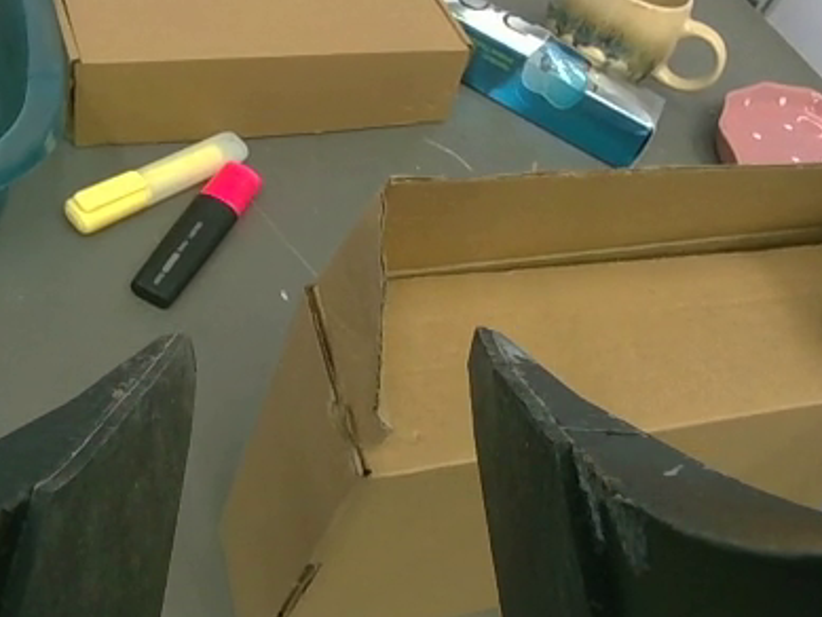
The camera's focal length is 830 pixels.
[request] If arms enter from the left and right edges of the photo and the nearer arm always does the grasp, should the right arm take the box seen at (244,13)?
Options: yes | no
[reply] no
[request] Would a small pan to the left move the box seen at (244,13) closer to the edge of the picture?
Options: no | yes
[reply] no
